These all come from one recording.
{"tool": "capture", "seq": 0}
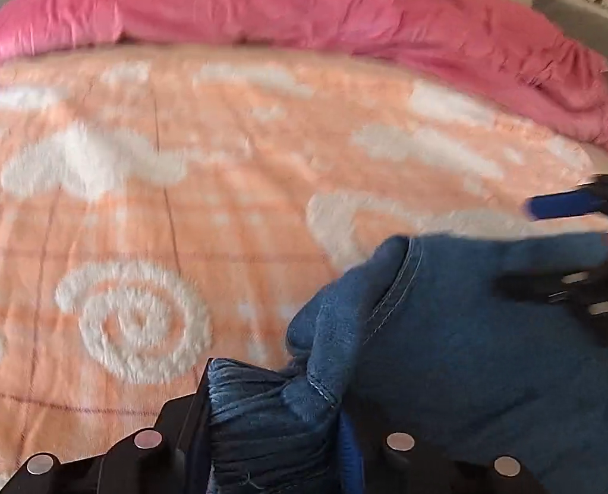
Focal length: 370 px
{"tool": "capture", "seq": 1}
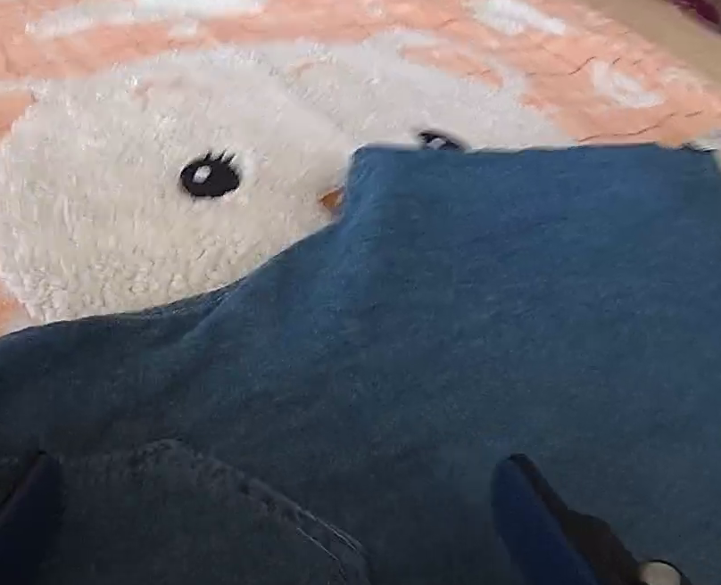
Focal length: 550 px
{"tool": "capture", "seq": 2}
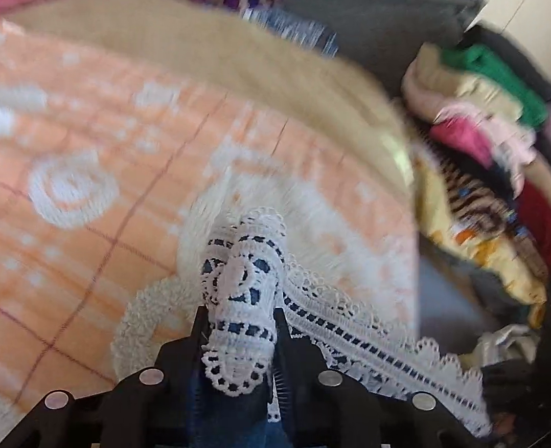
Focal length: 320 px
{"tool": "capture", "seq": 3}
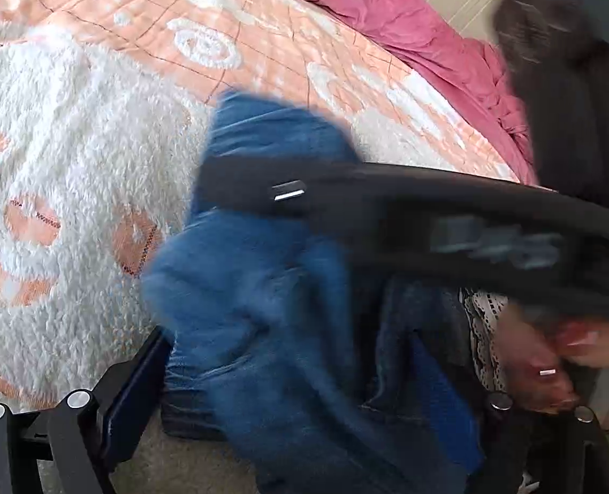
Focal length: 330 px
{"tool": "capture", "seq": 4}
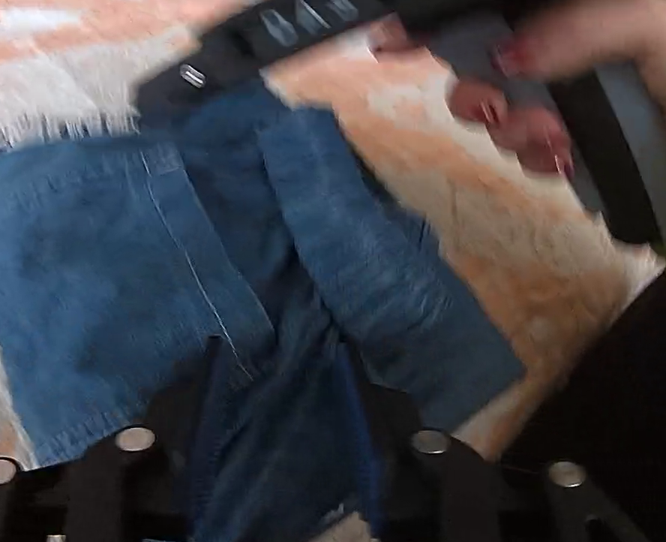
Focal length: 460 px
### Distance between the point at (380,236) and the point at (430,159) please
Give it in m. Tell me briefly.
0.171 m

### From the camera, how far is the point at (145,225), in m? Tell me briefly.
Somewhere near 0.140 m.

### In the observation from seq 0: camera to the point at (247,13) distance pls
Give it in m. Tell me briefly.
It's roughly 0.528 m from the lens.

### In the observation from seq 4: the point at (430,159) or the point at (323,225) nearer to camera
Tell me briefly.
The point at (323,225) is closer to the camera.

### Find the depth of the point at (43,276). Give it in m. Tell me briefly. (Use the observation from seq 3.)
It's 0.082 m away.

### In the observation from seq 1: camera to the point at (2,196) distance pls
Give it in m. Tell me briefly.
Estimated at 0.177 m.

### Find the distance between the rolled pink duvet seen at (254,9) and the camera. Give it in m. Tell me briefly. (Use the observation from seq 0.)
Somewhere near 0.529 m.

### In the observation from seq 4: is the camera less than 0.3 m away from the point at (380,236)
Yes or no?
Yes

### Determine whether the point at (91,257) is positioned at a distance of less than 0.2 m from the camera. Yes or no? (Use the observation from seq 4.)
Yes

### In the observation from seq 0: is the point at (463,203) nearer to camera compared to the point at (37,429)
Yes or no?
No

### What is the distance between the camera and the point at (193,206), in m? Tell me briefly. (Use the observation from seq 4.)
0.144 m, roughly.

